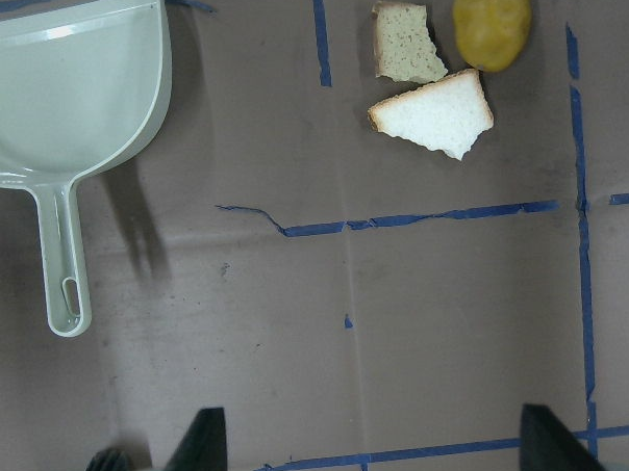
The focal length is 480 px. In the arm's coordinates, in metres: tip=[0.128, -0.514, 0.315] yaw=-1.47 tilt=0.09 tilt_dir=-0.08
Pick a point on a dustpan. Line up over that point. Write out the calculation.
Dustpan: at (86, 67)
Where the gripper would land: (344, 293)
Gap right in the picture: about -0.237 m
Gap up in the picture: about 0.221 m
Picture right, in the arm's axes = (cos(yaw), sin(yaw)) = (cos(-1.47), sin(-1.47)) = (0.101, -0.995)
Picture up, in the arm's axes = (-sin(yaw), cos(yaw)) = (0.995, 0.101)
Move = gap right * picture right + gap up * picture up = -0.237 * (0.101, -0.995) + 0.221 * (0.995, 0.101) = (0.196, 0.258) m
Goal = tip + move = (0.128, -0.514) + (0.196, 0.258) = (0.324, -0.256) m
Distance to move = sqrt(0.196^2 + 0.258^2) = 0.324 m
Lined up already (within 0.02 m)? 0.324 >= 0.02, so no
